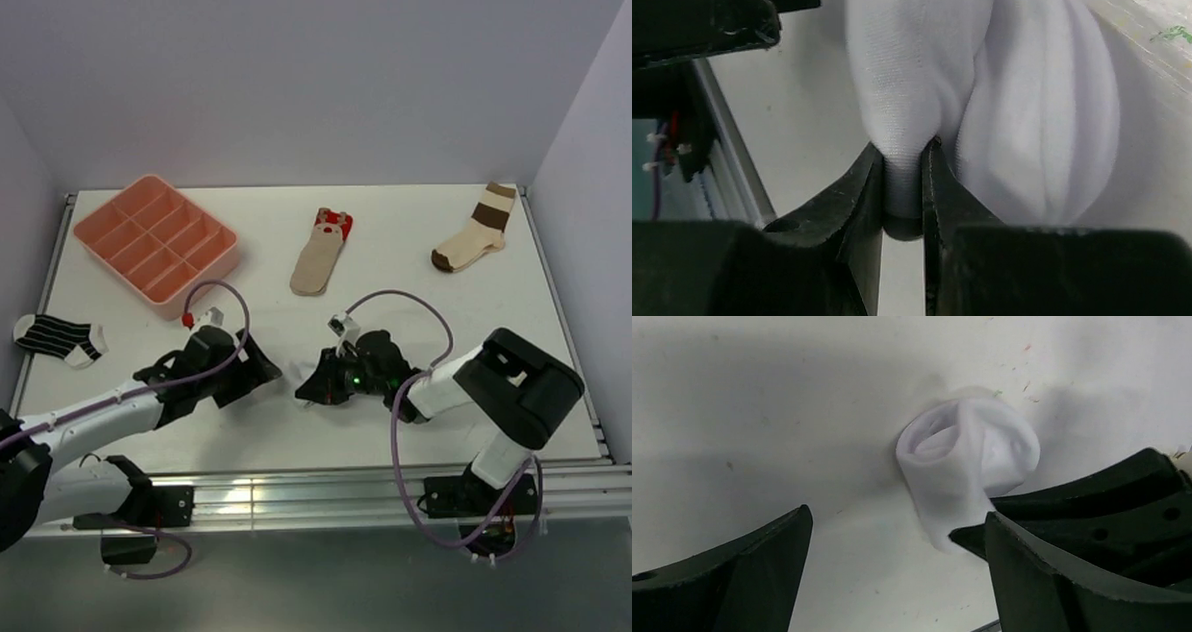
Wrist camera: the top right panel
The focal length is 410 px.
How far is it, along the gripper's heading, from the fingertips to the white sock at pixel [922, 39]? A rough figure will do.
Roughly 1 cm ahead of the tips.
